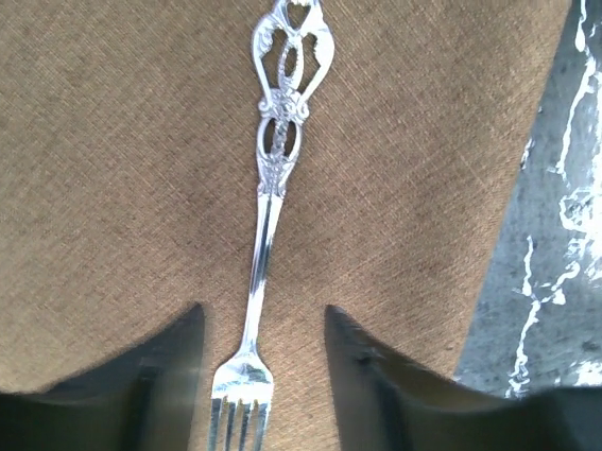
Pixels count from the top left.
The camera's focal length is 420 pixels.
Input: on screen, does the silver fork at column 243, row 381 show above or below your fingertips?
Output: The silver fork at column 243, row 381 appears below the fingertips in the photo.
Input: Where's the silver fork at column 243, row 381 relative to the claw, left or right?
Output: Should be left.
